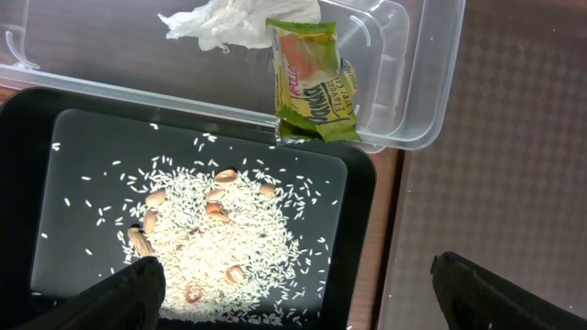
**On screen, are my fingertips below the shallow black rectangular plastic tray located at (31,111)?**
Yes.

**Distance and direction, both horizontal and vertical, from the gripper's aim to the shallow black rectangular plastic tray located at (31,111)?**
7.4in left, 0.6in up.

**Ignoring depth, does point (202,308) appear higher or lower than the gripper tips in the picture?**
Lower.

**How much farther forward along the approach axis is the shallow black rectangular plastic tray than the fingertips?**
5.3in.

